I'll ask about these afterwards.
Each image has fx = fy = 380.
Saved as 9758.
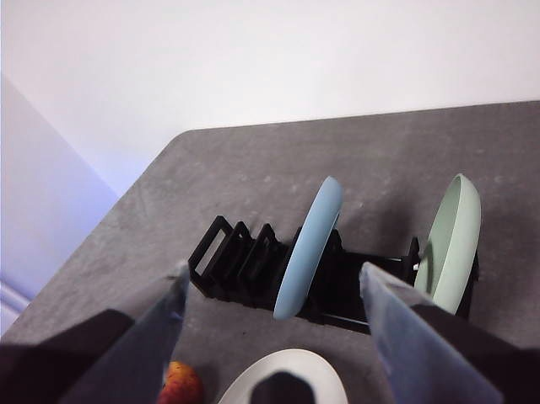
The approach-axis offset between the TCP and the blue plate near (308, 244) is 0.242 m.
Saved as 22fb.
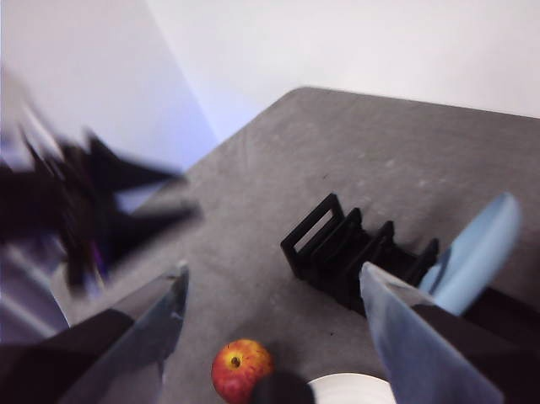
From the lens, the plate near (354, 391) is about 0.421 m away.
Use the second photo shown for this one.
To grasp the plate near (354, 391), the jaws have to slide right.
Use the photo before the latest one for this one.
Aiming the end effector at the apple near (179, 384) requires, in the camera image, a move down.
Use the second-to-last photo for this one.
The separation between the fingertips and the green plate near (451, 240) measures 0.241 m.
